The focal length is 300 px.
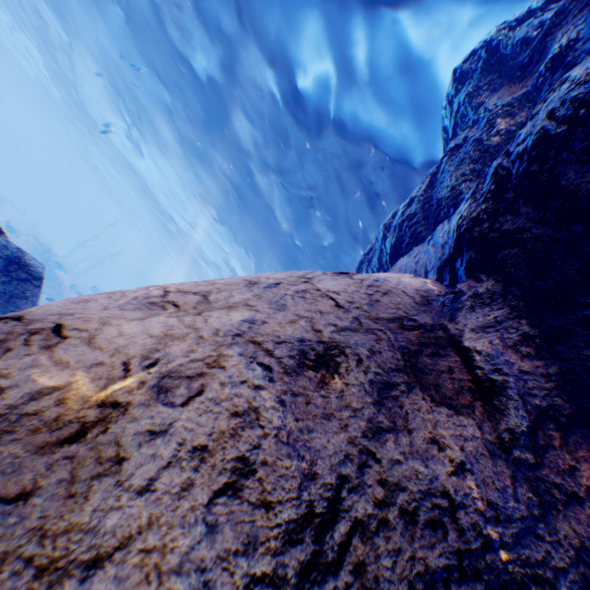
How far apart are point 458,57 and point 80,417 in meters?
7.27

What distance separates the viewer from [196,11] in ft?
29.3

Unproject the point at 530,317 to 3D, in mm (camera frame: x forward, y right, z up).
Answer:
(2094, 1672, -160)

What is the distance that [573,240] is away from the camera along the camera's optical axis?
1898 mm

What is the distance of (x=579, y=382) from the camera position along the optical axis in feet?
6.17

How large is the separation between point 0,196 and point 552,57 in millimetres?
45308

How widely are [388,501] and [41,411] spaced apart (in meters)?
1.42

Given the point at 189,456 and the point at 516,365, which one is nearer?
the point at 189,456

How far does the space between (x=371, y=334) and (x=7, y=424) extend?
1763mm

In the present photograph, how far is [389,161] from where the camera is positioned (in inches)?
299

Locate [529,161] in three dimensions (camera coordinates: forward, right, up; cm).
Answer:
(199, 159, 90)

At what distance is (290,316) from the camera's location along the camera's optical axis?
1919 millimetres

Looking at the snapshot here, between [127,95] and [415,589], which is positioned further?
[127,95]

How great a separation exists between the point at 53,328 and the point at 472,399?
2.34 metres

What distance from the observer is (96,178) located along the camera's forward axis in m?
46.3

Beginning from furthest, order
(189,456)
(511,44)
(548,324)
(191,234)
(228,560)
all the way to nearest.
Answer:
(191,234) > (511,44) > (548,324) > (189,456) > (228,560)

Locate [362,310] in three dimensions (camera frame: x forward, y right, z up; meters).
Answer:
(2.17, 0.50, -0.11)

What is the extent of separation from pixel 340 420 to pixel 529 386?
4.43ft

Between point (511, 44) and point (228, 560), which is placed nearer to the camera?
point (228, 560)

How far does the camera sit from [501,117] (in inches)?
114

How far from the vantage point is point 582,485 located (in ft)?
5.59

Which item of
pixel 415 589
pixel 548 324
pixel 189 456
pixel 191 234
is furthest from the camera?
pixel 191 234

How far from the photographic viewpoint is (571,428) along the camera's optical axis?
6.06ft
